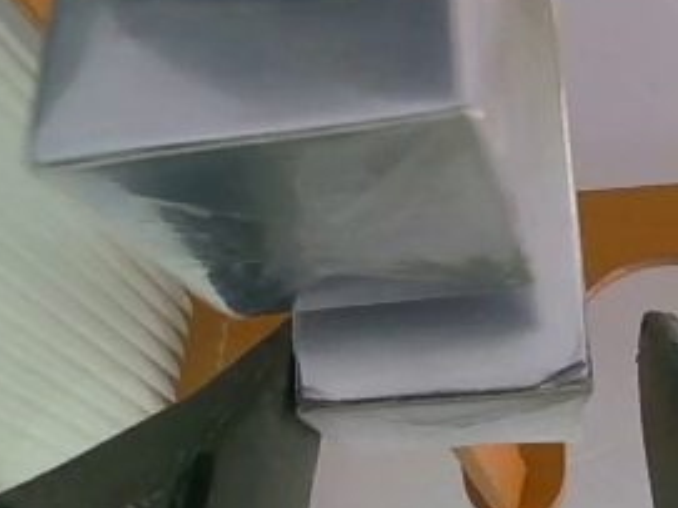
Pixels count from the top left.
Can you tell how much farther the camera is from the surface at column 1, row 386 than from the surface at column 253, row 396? 22.0cm.
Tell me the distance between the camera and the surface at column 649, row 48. 46.9cm.
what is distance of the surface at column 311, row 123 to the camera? 7.5cm.
